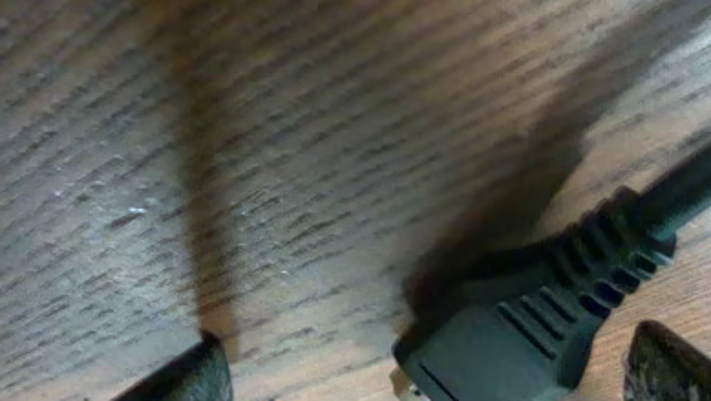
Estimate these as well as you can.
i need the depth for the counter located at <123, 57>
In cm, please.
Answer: 6.2 cm
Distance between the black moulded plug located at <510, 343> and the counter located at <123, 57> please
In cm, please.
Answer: 6.0 cm
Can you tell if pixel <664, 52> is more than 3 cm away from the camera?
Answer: Yes
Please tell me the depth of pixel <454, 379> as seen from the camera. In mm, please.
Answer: 88 mm
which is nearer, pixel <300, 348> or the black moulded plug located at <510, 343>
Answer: The black moulded plug located at <510, 343>
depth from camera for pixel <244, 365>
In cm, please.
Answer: 10.5 cm
